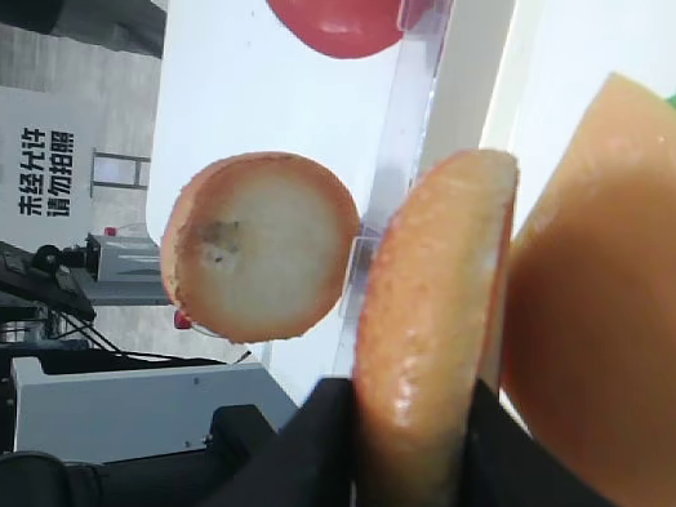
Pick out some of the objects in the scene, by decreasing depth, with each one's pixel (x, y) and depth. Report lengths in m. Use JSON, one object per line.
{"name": "round bread bun", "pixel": [256, 247], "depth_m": 0.287}
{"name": "red tomato", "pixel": [334, 29], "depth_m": 0.264}

